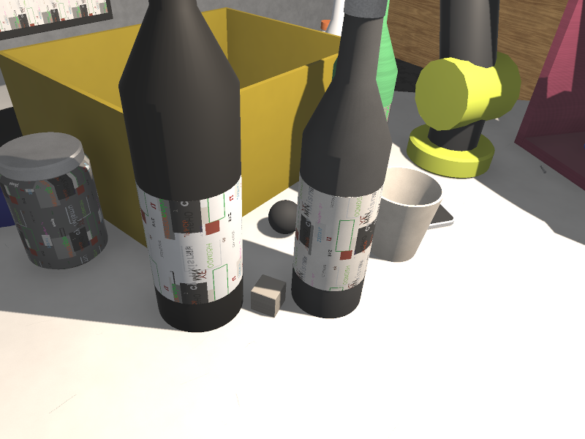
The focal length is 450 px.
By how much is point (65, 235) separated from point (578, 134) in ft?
2.792

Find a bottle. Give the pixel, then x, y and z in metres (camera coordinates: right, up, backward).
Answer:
(342,173), at (0.040, 0.037, -0.361)

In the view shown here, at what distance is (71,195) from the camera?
17.85 inches

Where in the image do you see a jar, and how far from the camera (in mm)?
(53, 199), 443 mm

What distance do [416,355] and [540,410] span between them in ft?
0.363

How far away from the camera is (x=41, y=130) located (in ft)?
1.891

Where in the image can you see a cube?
(268, 295)

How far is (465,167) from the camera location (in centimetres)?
69.0

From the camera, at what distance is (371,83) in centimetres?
34.4

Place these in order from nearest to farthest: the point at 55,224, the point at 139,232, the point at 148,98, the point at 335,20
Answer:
the point at 148,98 → the point at 55,224 → the point at 139,232 → the point at 335,20

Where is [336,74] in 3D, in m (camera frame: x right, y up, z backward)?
(0.034, 0.112, -0.347)

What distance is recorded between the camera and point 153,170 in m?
0.335

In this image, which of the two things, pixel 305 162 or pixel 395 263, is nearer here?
pixel 305 162

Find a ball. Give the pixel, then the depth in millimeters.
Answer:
(283, 216), 543 millimeters

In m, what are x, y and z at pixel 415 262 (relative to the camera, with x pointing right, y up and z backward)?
(0.148, -0.051, -0.541)

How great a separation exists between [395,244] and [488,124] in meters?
0.495

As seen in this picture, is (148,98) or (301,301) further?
(301,301)

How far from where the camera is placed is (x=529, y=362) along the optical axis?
0.433 metres

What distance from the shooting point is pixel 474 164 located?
69.0 cm

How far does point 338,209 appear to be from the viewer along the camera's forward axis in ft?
1.253

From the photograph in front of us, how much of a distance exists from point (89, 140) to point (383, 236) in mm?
348
